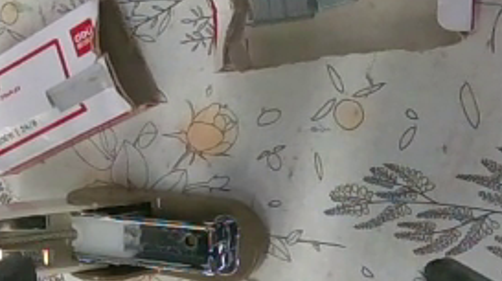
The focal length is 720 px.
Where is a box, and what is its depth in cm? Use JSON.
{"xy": [76, 78], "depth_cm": 23.4}
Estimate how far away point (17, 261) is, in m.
0.138
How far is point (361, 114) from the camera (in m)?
0.214
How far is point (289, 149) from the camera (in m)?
0.225
